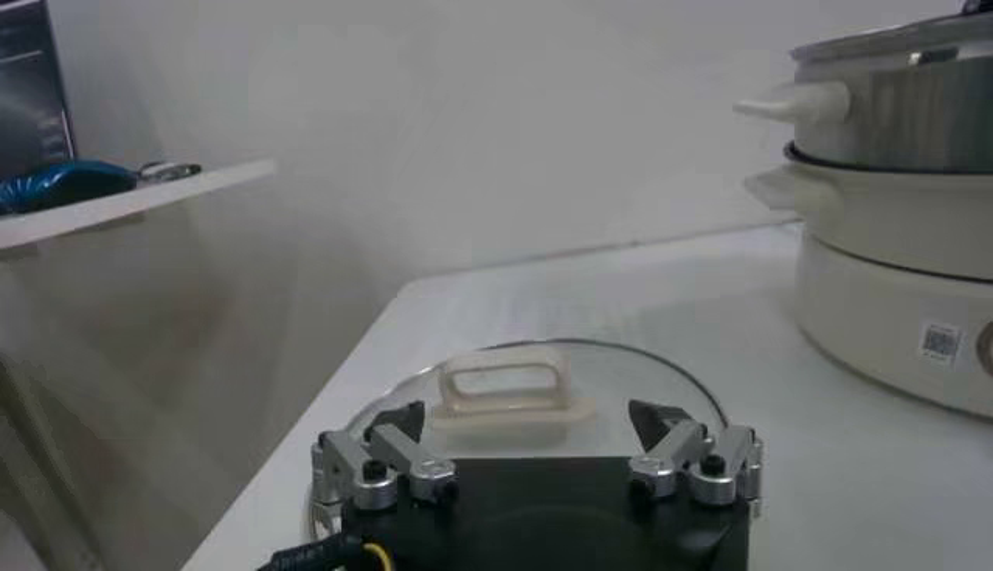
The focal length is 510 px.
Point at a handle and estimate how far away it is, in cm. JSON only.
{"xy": [795, 104], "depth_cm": 31.0}
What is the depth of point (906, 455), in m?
0.281
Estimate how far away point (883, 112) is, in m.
0.279
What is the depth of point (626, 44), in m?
0.627
